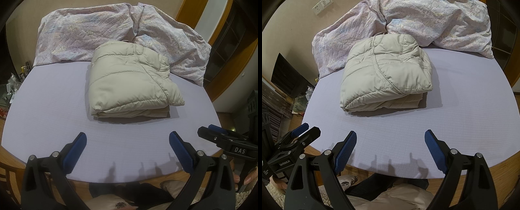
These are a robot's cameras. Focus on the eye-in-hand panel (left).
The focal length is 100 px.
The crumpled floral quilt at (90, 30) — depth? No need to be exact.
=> 35 centimetres
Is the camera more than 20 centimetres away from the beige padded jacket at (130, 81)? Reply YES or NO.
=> YES
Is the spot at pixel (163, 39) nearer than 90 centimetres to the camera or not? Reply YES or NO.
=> YES
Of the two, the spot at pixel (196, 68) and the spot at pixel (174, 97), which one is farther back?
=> The spot at pixel (196, 68)
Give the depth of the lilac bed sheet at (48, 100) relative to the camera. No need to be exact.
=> 28 centimetres
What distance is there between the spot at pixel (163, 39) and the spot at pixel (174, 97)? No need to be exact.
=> 37 centimetres
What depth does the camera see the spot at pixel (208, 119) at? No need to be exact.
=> 44 centimetres
